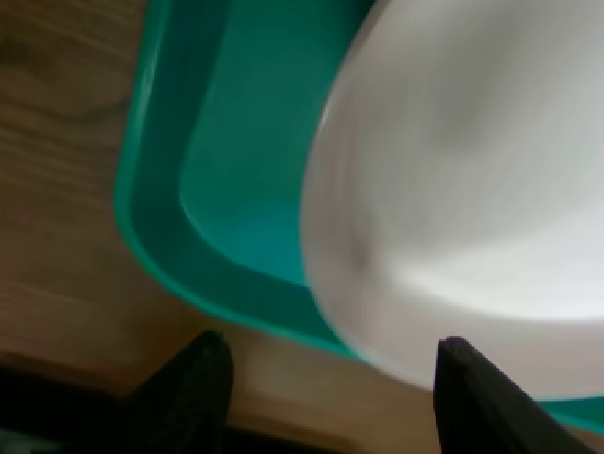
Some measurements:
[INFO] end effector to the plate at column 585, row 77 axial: 4.9 centimeters
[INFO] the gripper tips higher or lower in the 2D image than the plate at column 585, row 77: lower
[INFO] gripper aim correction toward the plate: right 6.1 centimeters / up 4.0 centimeters
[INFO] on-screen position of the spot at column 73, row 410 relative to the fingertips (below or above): below
